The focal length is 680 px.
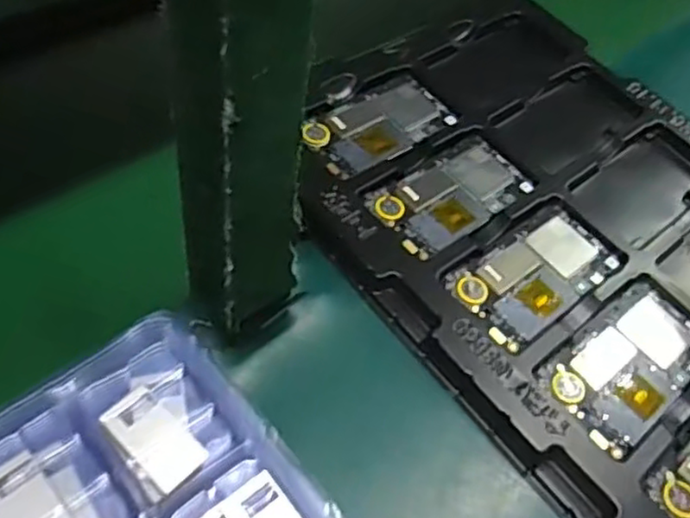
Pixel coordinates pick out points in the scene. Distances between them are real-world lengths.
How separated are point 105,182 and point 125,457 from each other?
0.318m

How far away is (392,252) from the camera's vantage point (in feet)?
1.482

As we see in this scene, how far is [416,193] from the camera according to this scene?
49.1cm

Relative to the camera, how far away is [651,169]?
22.31 inches

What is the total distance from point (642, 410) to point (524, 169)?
0.642ft

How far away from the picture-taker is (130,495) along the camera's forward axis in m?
0.276

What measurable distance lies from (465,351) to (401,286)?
0.057 metres

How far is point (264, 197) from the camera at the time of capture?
1.035ft

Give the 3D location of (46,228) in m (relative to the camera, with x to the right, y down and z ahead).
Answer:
(-0.227, -0.024, 0.527)

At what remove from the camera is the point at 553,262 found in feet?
1.553

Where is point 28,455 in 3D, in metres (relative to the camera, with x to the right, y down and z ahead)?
(-0.124, 0.076, 0.279)

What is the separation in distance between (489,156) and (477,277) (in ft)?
0.383

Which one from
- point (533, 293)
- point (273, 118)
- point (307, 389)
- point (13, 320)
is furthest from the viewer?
point (13, 320)

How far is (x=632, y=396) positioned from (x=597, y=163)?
0.201 metres

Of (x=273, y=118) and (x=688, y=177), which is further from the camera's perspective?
(x=688, y=177)

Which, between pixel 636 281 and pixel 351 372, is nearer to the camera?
pixel 351 372

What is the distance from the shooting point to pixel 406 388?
0.424 metres

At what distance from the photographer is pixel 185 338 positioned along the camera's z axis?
0.304 meters

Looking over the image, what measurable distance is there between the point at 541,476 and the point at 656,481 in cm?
6.6

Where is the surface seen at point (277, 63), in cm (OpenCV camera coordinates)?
(-2.6, -7.5, 25.7)

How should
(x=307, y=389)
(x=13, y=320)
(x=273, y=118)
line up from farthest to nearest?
(x=13, y=320) > (x=307, y=389) > (x=273, y=118)

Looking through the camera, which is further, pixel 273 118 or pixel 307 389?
pixel 307 389

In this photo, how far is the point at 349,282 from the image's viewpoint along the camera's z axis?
46.0 centimetres
